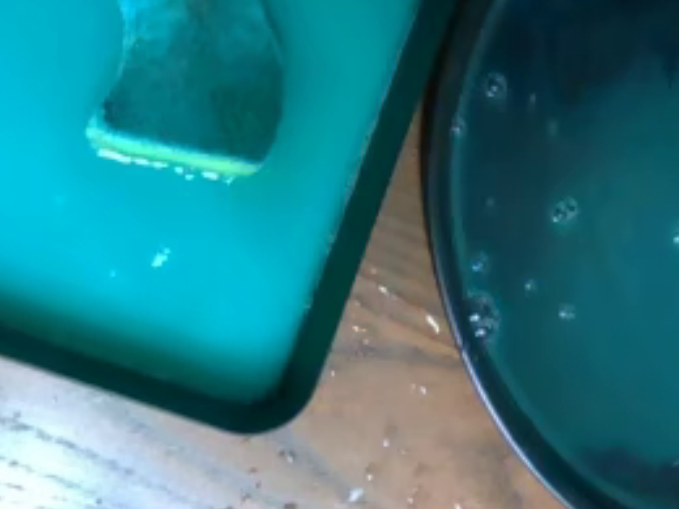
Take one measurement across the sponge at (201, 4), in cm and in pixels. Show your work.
Actual span ~ 5.4 cm
Edge pixels: (118, 0), (267, 8)
Span in pixels = sqrt((267 - 118)**2 + (8 - 0)**2) = 149 px
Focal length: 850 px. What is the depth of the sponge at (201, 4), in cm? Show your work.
Distance from the camera = focal length * actual span / span in pixels = 850 * 5.4 / 149 = 30.8 cm
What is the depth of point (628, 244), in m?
0.379
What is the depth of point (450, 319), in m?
0.345
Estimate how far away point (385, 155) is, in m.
0.346
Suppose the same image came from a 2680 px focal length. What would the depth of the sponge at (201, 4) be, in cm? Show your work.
Distance from the camera = focal length * actual span / span in pixels = 2680 * 5.4 / 149 = 97.1 cm
